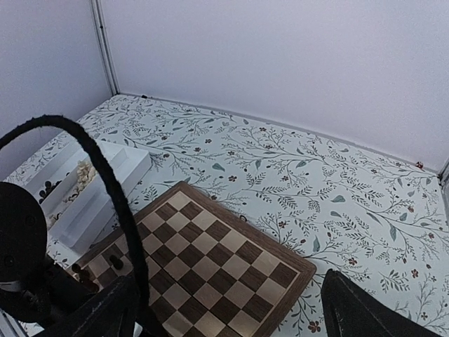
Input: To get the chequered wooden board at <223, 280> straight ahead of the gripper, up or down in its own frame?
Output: It's down in the gripper's frame.
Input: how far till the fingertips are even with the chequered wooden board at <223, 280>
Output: Roughly 5.7 in ahead of the tips.
